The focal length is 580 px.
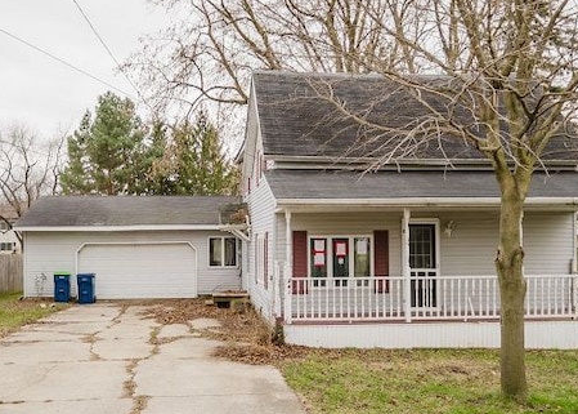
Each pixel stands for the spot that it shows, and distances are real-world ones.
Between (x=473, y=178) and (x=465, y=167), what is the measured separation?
855mm

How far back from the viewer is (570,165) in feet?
46.5

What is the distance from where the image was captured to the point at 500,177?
7.54 m

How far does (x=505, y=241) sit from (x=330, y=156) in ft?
21.6

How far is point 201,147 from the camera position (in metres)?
36.6

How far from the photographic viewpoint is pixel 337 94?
51.9 feet

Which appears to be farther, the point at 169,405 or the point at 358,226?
the point at 358,226

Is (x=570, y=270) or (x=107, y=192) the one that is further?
(x=107, y=192)

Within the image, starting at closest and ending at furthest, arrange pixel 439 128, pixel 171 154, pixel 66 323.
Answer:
pixel 439 128
pixel 66 323
pixel 171 154

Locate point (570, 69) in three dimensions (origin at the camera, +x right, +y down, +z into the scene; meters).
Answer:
(3.19, -1.56, 6.60)

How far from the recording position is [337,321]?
452 inches

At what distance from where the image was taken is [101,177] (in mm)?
37833

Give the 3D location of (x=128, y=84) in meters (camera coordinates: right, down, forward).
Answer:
(-6.46, -4.89, 23.60)

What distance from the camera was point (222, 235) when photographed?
2116 centimetres

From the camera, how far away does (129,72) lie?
2319 cm

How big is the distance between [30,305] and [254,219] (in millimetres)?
8154

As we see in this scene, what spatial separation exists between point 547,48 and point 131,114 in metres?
32.4

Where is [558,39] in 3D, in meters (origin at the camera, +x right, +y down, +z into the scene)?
(3.28, -2.03, 7.11)

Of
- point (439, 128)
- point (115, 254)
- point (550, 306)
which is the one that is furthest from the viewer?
point (115, 254)

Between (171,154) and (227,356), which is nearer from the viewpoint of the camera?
(227,356)

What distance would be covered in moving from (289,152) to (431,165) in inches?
140

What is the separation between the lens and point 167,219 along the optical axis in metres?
21.1

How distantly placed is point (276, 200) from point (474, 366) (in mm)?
4593
